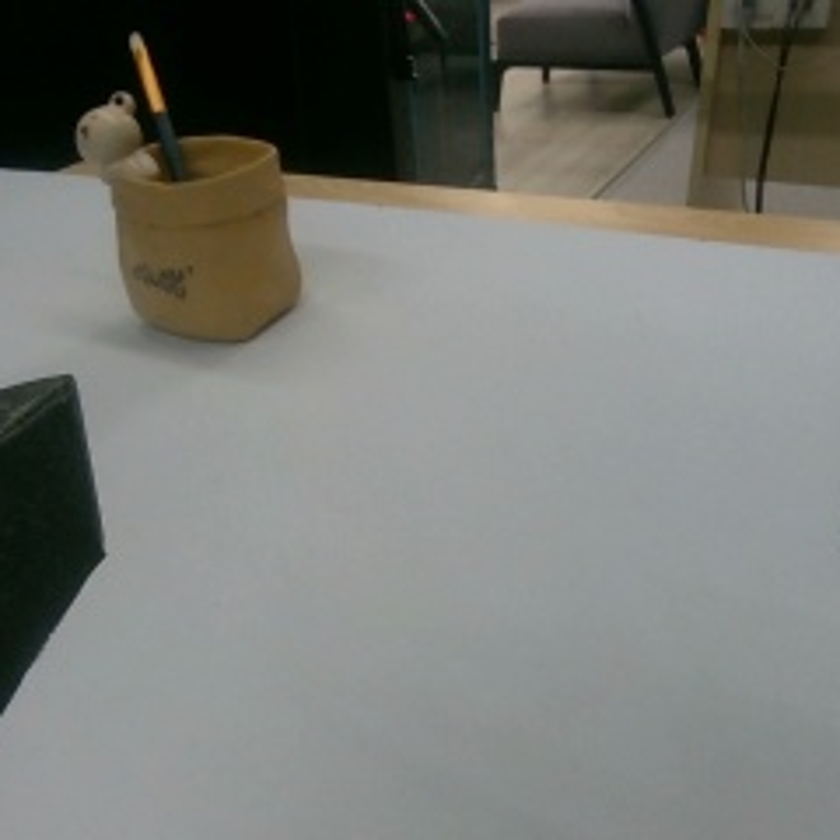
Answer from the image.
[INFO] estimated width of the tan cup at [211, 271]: 3 inches
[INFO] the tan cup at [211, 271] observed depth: 13 inches
